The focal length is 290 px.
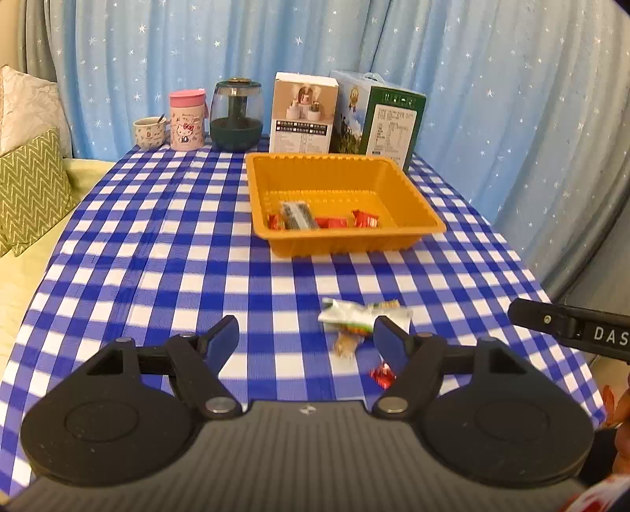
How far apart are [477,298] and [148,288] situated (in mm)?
448

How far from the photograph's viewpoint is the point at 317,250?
39.4 cm

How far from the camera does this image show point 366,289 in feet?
1.22

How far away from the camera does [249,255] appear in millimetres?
390

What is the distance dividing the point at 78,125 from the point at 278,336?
4.302ft

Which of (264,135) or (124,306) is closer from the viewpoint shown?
(124,306)

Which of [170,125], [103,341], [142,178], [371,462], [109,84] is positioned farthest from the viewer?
[109,84]

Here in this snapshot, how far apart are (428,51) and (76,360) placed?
1.04 metres

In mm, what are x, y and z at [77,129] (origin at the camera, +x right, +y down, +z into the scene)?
(-1016, -529, 919)

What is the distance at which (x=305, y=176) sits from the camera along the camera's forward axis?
0.50 meters

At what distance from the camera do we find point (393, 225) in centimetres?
48.3

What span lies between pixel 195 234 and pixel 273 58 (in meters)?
0.67

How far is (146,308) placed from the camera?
0.30 metres

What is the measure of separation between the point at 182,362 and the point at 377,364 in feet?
0.84

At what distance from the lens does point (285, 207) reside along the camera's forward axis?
17.39 inches

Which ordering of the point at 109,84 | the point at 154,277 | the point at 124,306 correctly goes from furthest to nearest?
1. the point at 109,84
2. the point at 154,277
3. the point at 124,306

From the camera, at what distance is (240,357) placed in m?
0.28

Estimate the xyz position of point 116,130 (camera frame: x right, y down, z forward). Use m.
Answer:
(-0.791, -0.493, 0.958)

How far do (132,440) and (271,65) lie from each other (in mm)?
956

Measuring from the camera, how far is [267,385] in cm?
25.7

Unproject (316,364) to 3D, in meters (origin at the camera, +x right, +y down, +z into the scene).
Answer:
(0.009, 0.116, 0.281)

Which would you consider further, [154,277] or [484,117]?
[484,117]

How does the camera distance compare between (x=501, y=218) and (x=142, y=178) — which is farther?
(x=501, y=218)
